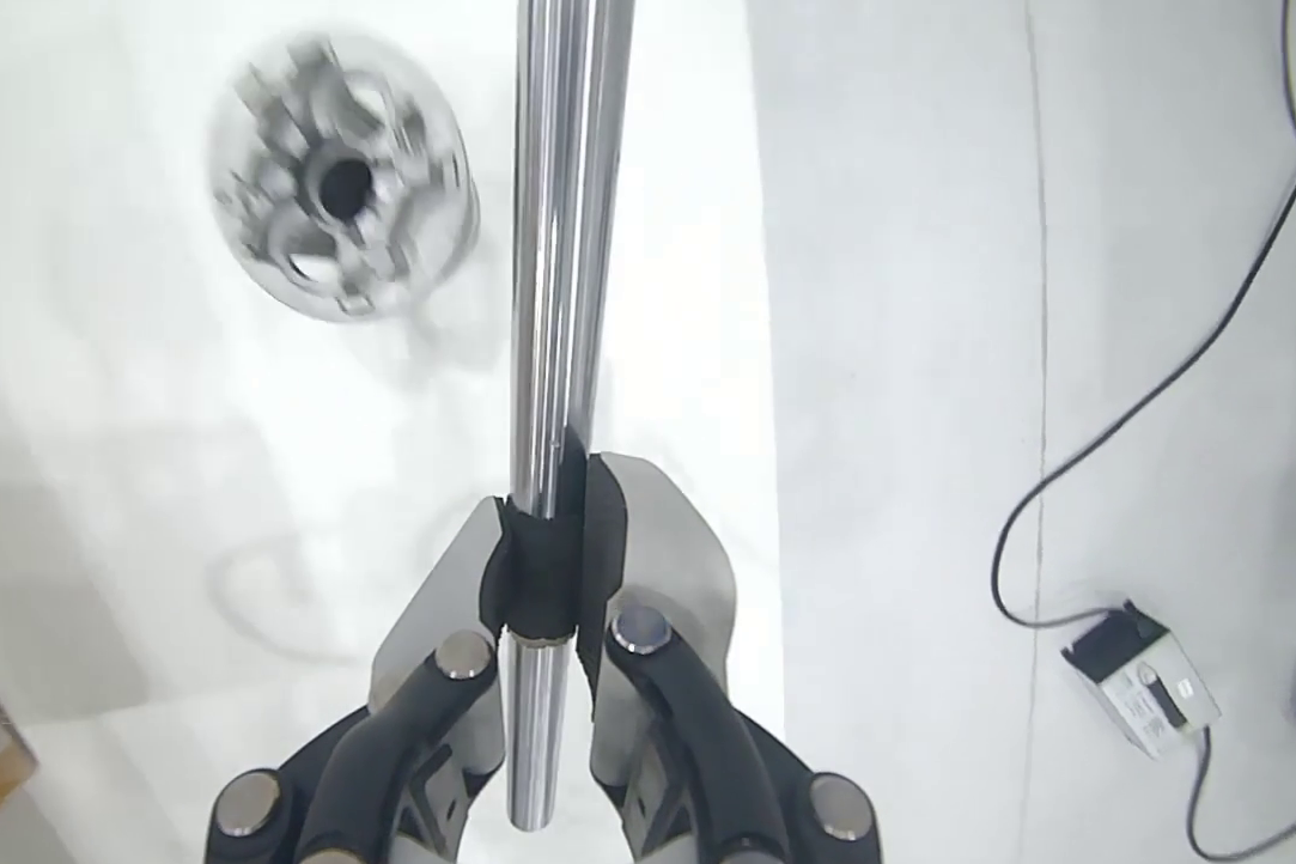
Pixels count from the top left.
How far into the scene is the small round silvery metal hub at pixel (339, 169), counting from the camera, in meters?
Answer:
0.119
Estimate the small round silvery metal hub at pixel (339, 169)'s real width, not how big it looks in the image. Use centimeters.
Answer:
5.5
